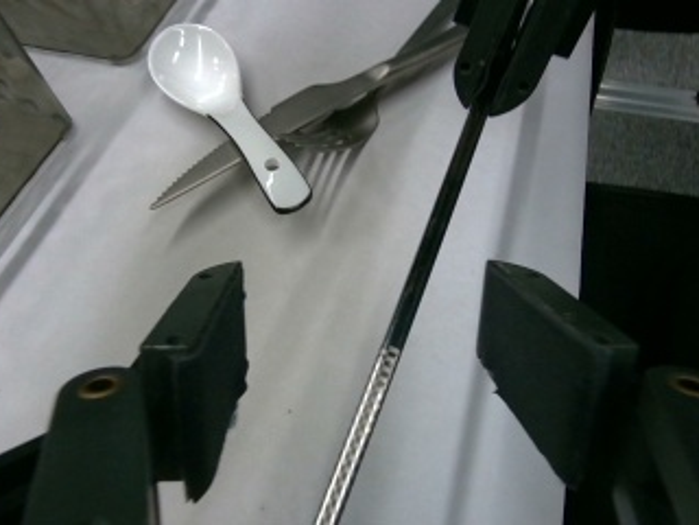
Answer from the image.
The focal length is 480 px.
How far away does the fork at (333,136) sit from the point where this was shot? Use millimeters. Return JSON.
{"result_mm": 217}
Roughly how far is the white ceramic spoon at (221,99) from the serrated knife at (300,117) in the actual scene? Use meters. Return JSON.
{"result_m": 0.042}
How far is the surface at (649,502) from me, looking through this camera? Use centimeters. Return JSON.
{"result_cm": 6.2}
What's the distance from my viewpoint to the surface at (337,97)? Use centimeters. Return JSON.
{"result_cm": 21.9}
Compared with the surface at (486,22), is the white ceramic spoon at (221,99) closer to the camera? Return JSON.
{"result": false}
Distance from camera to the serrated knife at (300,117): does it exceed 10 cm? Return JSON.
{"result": true}
